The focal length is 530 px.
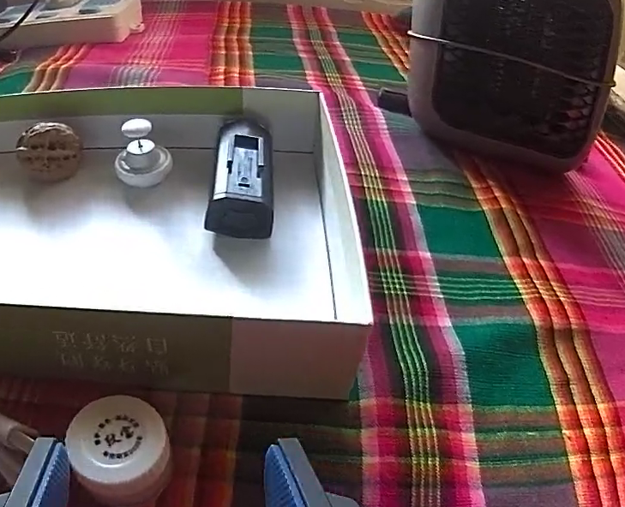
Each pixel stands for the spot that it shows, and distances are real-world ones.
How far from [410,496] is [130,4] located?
0.435 metres

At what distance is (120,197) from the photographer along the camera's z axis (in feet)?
0.732

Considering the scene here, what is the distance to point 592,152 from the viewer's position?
0.346m

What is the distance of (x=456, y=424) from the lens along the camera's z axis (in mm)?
160

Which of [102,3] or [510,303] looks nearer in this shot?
[510,303]

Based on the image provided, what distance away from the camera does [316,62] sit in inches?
15.15

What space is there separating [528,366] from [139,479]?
0.465 feet

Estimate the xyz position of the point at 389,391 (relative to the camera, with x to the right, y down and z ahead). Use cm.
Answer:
(2.6, 4.3, 16.5)

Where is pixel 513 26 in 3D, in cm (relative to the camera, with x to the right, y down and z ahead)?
(11.1, -11.7, 24.4)

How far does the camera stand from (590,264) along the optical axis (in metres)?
0.239

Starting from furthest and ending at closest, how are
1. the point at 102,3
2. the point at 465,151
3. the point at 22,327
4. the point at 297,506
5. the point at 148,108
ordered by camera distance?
the point at 102,3 → the point at 465,151 → the point at 148,108 → the point at 22,327 → the point at 297,506

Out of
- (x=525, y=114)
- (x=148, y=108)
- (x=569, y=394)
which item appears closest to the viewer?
(x=569, y=394)

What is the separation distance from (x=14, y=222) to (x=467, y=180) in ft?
0.740

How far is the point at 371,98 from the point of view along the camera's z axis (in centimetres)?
34.2

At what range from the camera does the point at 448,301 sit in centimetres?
20.2

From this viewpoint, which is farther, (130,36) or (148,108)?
(130,36)

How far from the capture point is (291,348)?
0.142m

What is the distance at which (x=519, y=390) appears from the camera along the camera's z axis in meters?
0.175

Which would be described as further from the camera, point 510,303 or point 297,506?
point 510,303

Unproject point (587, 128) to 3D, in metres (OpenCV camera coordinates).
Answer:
(0.159, -0.072, 0.264)

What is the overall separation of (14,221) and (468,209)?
8.37 inches

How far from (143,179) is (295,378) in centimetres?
12.0

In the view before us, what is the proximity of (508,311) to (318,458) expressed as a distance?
10.3 centimetres
